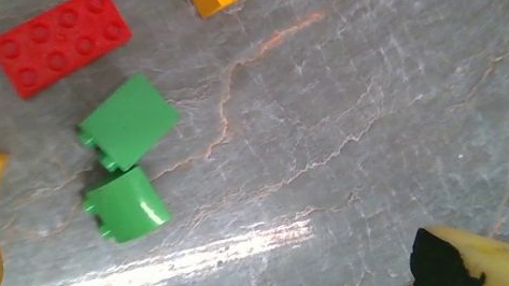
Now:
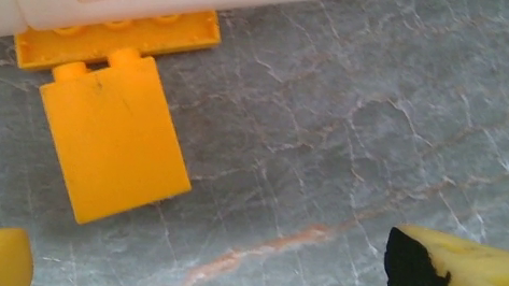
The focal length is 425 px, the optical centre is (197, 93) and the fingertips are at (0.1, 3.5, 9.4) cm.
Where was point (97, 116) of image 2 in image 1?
out of view
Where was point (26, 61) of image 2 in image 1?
out of view
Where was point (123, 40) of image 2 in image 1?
out of view
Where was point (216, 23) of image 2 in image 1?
out of view
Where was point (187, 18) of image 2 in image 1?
out of view
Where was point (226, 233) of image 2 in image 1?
[272, 23]
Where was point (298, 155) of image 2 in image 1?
out of view
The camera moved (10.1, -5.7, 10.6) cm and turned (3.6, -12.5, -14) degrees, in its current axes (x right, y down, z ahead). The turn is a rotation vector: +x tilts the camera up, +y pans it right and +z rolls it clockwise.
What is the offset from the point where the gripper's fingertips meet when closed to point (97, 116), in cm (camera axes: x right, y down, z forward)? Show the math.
In image 1: out of view, so can't triangulate
Depth by eye: about 11.4 cm
Right of the camera = (x - centre x) * depth / focal length = (97 - 197) * 11.4 / 425 = -2.7 cm
Down from the camera = (y - centre y) * depth / focal length = (116 - 93) * 11.4 / 425 = 0.6 cm
Offset = (right, down, depth) - fingertips = (-2.7, 0.6, 11.4) - (0.1, 3.5, 9.4) = (-2.8, -2.9, 2.0) cm
Between the fingers? no
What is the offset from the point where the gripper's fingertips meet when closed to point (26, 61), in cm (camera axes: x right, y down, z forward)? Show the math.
In image 1: out of view, so can't triangulate
Depth by eye: about 13.2 cm
Right of the camera = (x - centre x) * depth / focal length = (26 - 197) * 13.2 / 425 = -5.3 cm
Down from the camera = (y - centre y) * depth / focal length = (61 - 93) * 13.2 / 425 = -1.0 cm
Offset = (right, down, depth) - fingertips = (-5.3, -1.0, 13.2) - (0.1, 3.5, 9.4) = (-5.4, -4.5, 3.8) cm
Between the fingers? no
